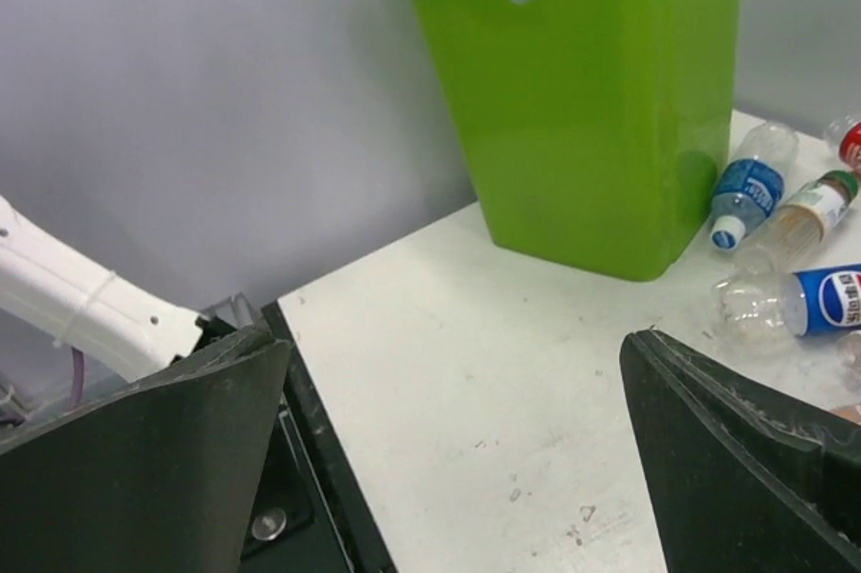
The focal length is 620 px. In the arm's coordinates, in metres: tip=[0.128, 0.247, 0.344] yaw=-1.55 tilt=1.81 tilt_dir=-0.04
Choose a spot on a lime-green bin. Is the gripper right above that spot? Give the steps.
Lime-green bin: pixel (582, 73)
Where the gripper would land: below the image
Gap right in the image ≈ 0.085 m
Gap up in the image ≈ 0.420 m
Image right, in the arm's axes = (cos(yaw), sin(yaw)) = (cos(-1.55), sin(-1.55)) = (0.021, -1.000)
Image up, in the arm's axes = (-sin(yaw), cos(yaw)) = (1.000, 0.021)
Move = gap right * image right + gap up * image up = 0.085 * (0.021, -1.000) + 0.420 * (1.000, 0.021) = (0.422, -0.076) m
Goal = tip + move = (0.128, 0.247) + (0.422, -0.076) = (0.550, 0.171) m
Length of the move = sqrt(0.422^2 + (-0.076)^2) = 0.429 m
Lined up (within 0.02 m)? 0.429 >= 0.02, so no
